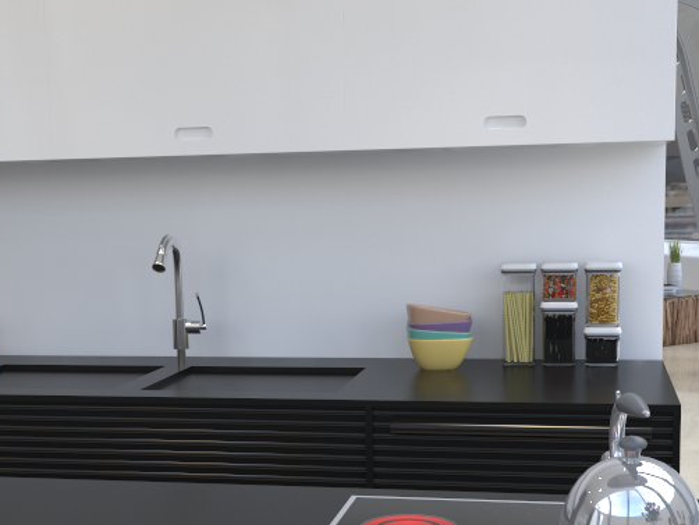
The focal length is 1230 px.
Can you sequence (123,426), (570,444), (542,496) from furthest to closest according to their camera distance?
1. (123,426)
2. (570,444)
3. (542,496)

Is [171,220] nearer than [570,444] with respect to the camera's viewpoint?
No

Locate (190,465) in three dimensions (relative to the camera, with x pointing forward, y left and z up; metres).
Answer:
(3.35, 0.44, -0.56)

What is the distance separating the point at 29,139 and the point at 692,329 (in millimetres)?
8093

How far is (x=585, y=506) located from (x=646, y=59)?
6.42ft

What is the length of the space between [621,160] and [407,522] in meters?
2.13

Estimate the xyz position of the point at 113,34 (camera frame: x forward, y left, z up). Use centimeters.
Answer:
(380, 72, 69)

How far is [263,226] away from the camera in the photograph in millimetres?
4105

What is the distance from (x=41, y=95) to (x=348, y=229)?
3.47 feet

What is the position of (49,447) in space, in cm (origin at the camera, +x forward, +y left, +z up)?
(343, 85, -52)

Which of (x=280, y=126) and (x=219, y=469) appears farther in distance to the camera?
(x=280, y=126)

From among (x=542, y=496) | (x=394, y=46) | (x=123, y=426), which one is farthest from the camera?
(x=394, y=46)

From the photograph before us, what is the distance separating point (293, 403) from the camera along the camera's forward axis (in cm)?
328

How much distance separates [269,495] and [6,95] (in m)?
2.12

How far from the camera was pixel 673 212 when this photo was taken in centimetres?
1384

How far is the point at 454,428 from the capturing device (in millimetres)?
3190

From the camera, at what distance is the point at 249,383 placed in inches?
144

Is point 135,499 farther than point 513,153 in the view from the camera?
No

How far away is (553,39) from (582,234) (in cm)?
66

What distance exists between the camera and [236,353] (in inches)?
163

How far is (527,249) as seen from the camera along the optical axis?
13.0 ft

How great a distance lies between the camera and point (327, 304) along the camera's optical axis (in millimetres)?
4083

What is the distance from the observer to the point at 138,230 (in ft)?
13.7
